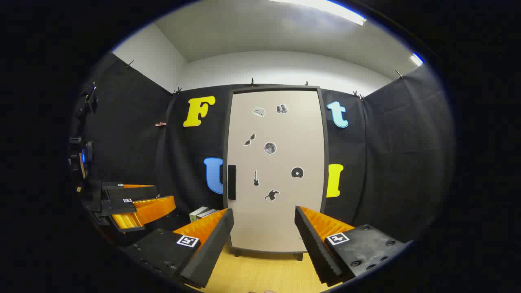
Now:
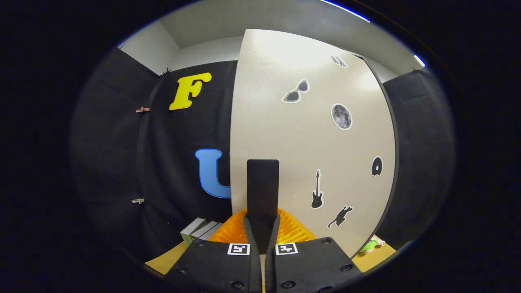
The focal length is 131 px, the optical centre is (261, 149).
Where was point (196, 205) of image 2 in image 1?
[201, 198]
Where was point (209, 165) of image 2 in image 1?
[213, 169]
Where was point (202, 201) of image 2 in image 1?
[206, 195]
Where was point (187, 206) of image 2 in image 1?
[193, 199]
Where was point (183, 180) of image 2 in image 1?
[194, 179]
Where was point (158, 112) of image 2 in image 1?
[173, 126]
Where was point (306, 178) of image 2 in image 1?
[248, 174]
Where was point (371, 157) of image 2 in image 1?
[288, 167]
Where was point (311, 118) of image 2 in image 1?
[252, 149]
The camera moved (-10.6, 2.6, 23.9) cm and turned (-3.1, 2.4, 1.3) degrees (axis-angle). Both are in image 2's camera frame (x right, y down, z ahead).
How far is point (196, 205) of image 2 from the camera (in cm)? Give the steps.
Match in image 1: (201, 198)
Lens distortion: too large to triangulate
Depth ≈ 58.3 cm
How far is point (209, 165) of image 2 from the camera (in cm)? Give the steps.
Match in image 1: (213, 169)
Lens distortion: small
Corrected for the turn = (213, 169) rotated by (3.1, -2.4, -1.3) degrees = (207, 163)
Shift in x = 207 − 209 = -2 px, too small to triangulate
Depth ≈ 60.6 cm
